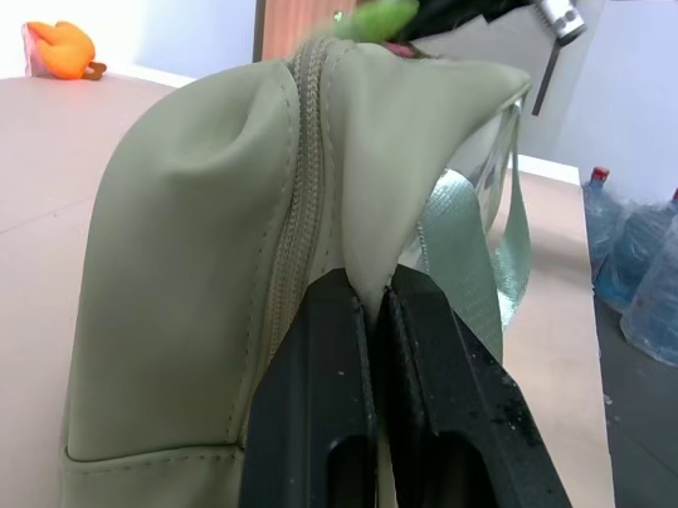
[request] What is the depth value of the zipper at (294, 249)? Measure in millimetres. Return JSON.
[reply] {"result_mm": 101}
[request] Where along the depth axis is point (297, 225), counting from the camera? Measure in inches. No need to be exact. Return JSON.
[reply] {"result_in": 4}
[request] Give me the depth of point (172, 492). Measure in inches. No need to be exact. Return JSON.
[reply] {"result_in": 4}
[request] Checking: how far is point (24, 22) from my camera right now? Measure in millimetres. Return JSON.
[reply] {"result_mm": 664}
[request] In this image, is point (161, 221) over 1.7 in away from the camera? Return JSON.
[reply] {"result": true}
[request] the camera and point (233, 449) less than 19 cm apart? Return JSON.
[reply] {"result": true}
